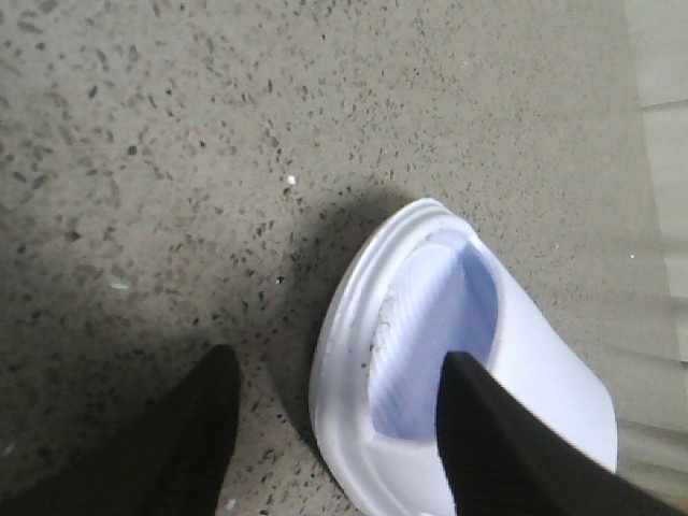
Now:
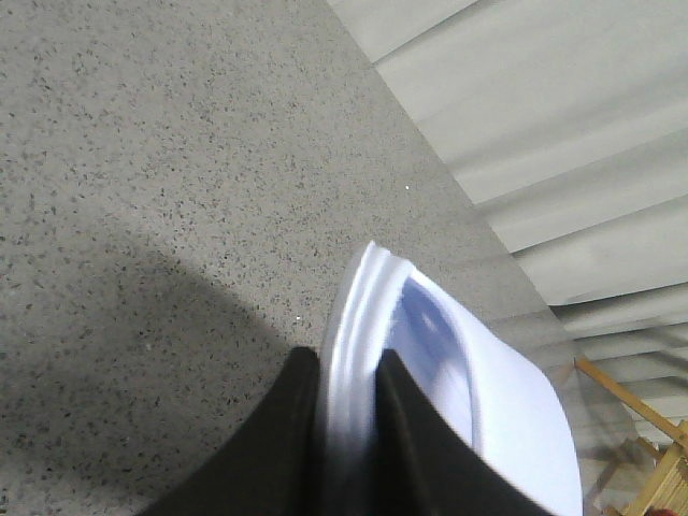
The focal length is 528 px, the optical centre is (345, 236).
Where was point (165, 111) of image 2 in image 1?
[495, 97]
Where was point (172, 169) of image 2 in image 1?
[483, 164]
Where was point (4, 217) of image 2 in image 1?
[357, 166]
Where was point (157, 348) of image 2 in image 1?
hidden
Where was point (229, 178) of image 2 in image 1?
[518, 192]
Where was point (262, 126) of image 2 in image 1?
[555, 143]
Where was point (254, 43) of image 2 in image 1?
[573, 49]
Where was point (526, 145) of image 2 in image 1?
out of view
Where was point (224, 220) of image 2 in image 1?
[503, 238]
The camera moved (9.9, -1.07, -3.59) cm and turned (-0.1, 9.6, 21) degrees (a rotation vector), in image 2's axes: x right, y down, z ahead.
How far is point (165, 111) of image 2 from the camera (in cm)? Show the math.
In image 1: (495, 97)
Lens distortion: small
Without the rotation = (495, 97) rotated by (0.1, -9.6, -21) degrees = (347, 72)
Parallax in x = 347 - 165 = 182 px
Pixels from centre = 347 - 345 = 2 px
Depth = (focal length * move right - pixels from centre * move ahead) / parallax = (528 * 9.9 - 2 * (-3.59)) / 182 = (5227.2 - (-7.18)) / 182 = 5234.38 / 182 = 28.8 cm
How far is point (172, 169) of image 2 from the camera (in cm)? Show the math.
In image 1: (483, 164)
Lens distortion: small
Without the rotation = (483, 164) rotated by (0.1, -9.6, -21) degrees = (360, 137)
Parallax in x = 360 - 172 = 188 px
Pixels from centre = 360 - 345 = 15 px
Depth = (focal length * move right - pixels from centre * move ahead) / parallax = (528 * 9.9 - 15 * (-3.59)) / 188 = (5227.2 - (-53.85)) / 188 = 5281.05 / 188 = 28.1 cm
